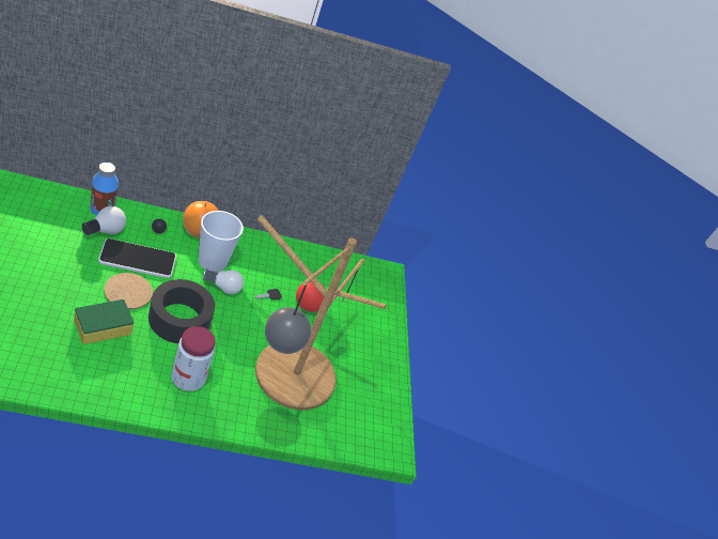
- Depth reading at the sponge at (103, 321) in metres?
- 1.35 m
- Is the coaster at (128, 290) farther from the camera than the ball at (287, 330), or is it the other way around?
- The coaster
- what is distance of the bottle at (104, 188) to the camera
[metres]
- 1.52 m
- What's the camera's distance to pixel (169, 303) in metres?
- 1.46 m
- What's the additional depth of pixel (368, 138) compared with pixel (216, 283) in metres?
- 0.41 m
